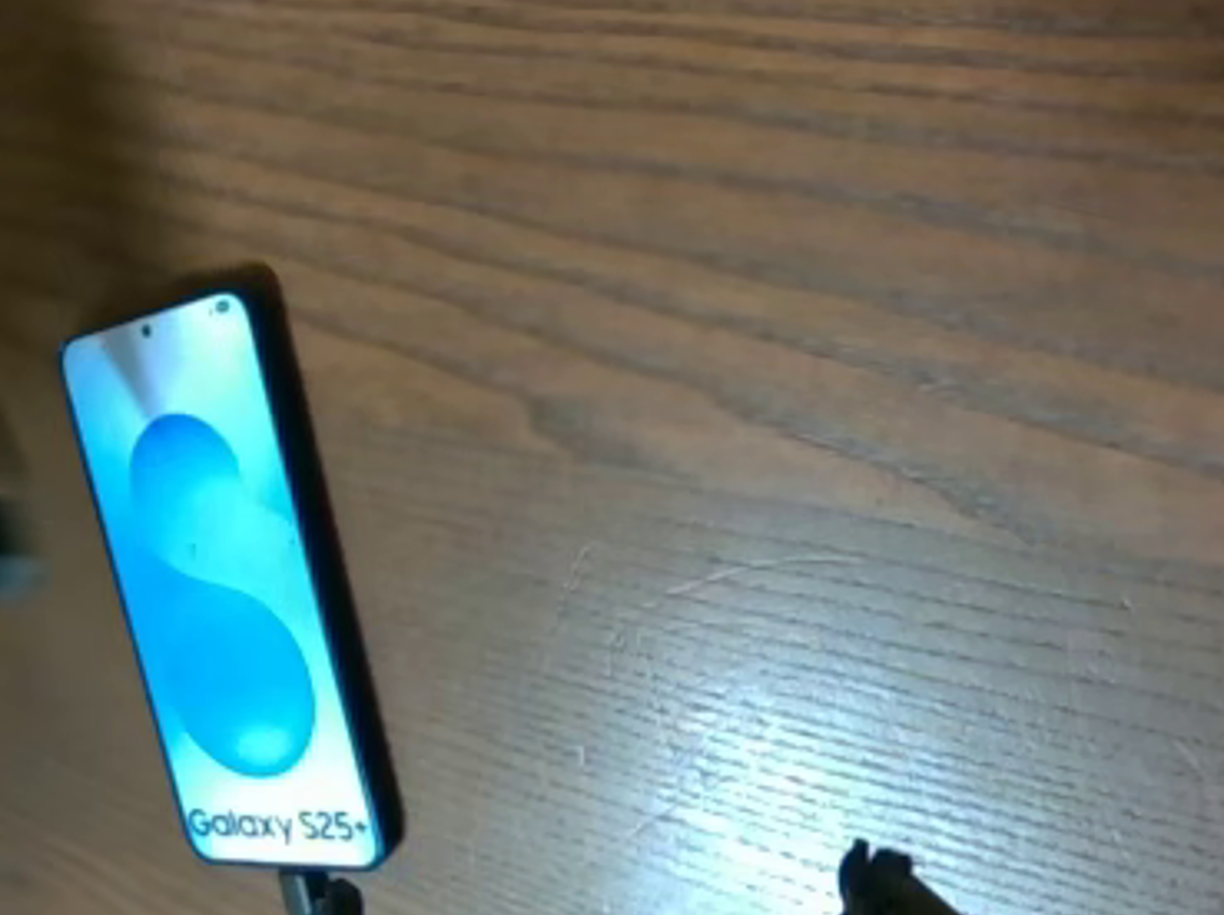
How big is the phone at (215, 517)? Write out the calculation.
Physical size ~ 15.5 cm
Opposite edges: (165, 305), (297, 863)
Size in the image = sqrt((297 - 165)**2 + (863 - 305)**2) = 573 px
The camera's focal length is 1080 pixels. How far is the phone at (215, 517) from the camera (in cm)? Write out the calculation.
Depth = focal length * physical size / size in the image = 1080 * 15.5 / 573 = 29.2 cm
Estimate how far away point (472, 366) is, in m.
0.250
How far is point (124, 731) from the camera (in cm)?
33.3
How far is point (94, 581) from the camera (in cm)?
32.2
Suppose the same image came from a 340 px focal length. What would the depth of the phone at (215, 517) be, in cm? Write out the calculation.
Depth = focal length * physical size / size in the image = 340 * 15.5 / 573 = 9.2 cm
